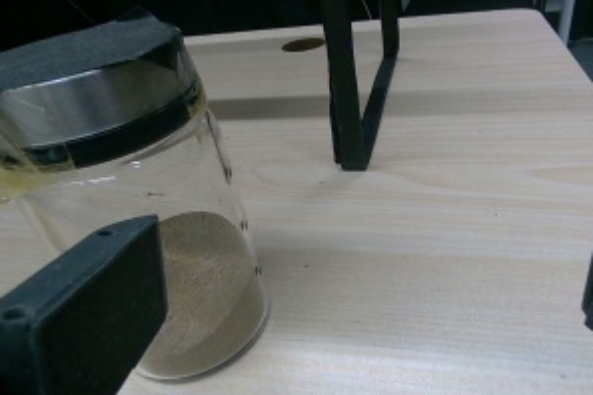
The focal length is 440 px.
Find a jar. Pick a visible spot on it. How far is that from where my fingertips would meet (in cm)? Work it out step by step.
Where the fingertips would meet: pixel (366, 226), depth: about 11.2 cm
Jar: pixel (90, 118), depth: about 9.5 cm
Ahead = object depth - fingertip depth = 9.5 - 11.2 = -1.7 cm
Right of the fingertips: about -6.2 cm
Down from the fingertips: about -2.5 cm
Distance = sqrt(ahead^2 + right^2 + down^2) = sqrt((-1.7)^2 + (-6.2)^2 + (-2.5)^2) = 6.9 cm
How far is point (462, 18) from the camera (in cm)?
48.3
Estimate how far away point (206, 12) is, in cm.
166.6
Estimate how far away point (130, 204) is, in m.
0.11
